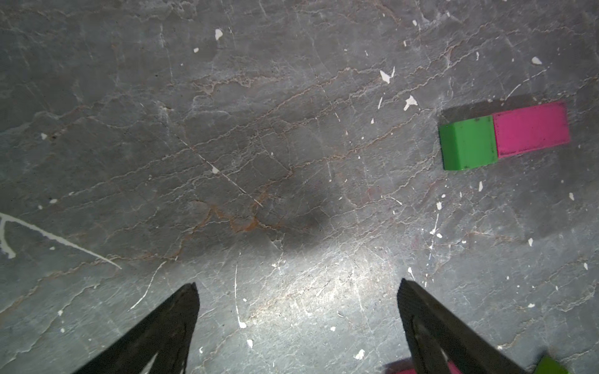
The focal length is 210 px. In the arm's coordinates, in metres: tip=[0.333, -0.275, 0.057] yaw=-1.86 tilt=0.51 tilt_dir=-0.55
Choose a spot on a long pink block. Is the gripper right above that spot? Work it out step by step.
Long pink block: pixel (529, 129)
Going straight down, the gripper lands at: (289, 262)
Error right in the image ≈ 0.163 m
Error up in the image ≈ 0.083 m
Image right, in the arm's axes = (cos(yaw), sin(yaw)) = (cos(-1.86), sin(-1.86)) = (-0.285, -0.958)
Image up, in the arm's axes = (-sin(yaw), cos(yaw)) = (0.958, -0.285)
Move = error right · image right + error up · image up = 0.163 · (-0.285, -0.958) + 0.083 · (0.958, -0.285) = (0.033, -0.180) m
New position = tip + move = (0.333, -0.275) + (0.033, -0.180) = (0.366, -0.455) m
Distance to move = √(0.033² + (-0.180)²) = 0.183 m
Lined up (within 0.02 m)? 0.183 ≥ 0.02, so no
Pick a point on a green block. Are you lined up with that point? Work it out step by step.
Green block: pixel (469, 146)
Going straight down, the gripper lands at: (289, 262)
Error right in the image ≈ 0.117 m
Error up in the image ≈ 0.071 m
Image right, in the arm's axes = (cos(yaw), sin(yaw)) = (cos(-1.86), sin(-1.86)) = (-0.285, -0.958)
Image up, in the arm's axes = (-sin(yaw), cos(yaw)) = (0.958, -0.285)
Move = error right · image right + error up · image up = 0.117 · (-0.285, -0.958) + 0.071 · (0.958, -0.285) = (0.035, -0.132) m
New position = tip + move = (0.333, -0.275) + (0.035, -0.132) = (0.368, -0.407) m
Distance to move = √(0.035² + (-0.132)²) = 0.137 m
Lined up (within 0.02 m)? 0.137 ≥ 0.02, so no
